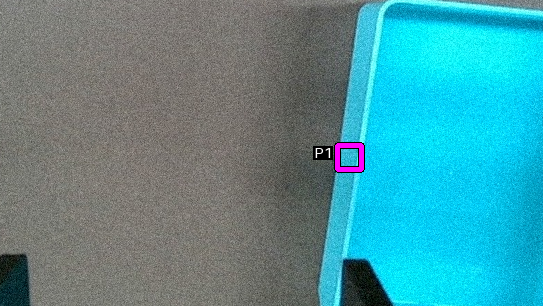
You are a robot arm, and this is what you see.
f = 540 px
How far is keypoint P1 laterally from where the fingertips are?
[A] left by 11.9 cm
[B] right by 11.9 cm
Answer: B
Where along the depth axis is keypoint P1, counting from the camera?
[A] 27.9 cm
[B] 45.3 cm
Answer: B
